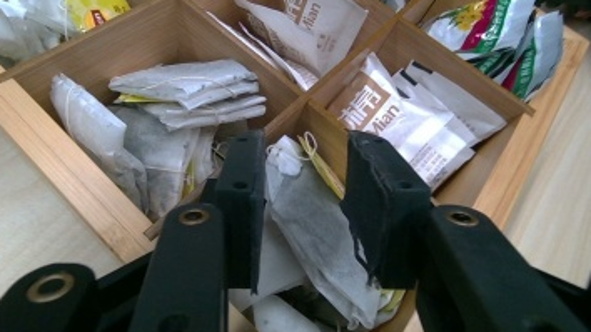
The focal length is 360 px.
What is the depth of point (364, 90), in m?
0.163
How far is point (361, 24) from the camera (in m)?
0.174
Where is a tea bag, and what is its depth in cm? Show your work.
Pixel: (95, 129)
Edges: (52, 81), (146, 183)
Span in the image = √((146 - 52)² + (183 - 81)²) = 139 px
Actual span ≈ 4.8 cm
Distance = focal length · actual span / span in the image = 360 · 4.8 / 139 = 12.4 cm
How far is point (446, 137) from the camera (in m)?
0.170
